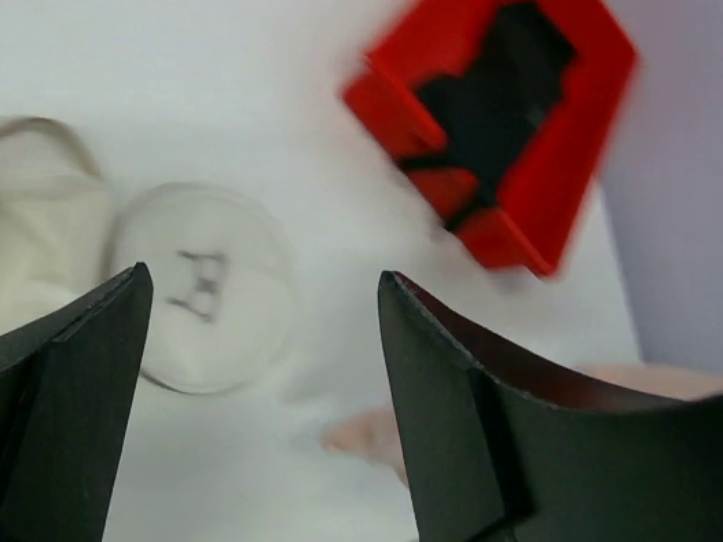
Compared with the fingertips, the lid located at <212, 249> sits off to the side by 54 mm left.
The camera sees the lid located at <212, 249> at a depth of 427 mm.
